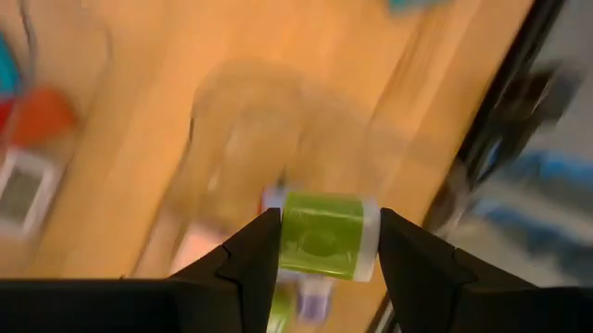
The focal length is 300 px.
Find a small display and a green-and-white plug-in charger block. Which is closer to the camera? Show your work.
Small display: pixel (23, 183), depth ≈ 23.4 cm
Green-and-white plug-in charger block: pixel (330, 222), depth ≈ 10.2 cm
Depths: 10.2 < 23.4
Answer: green-and-white plug-in charger block
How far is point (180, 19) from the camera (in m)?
0.253
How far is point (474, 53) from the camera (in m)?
0.291
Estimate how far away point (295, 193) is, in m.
0.110
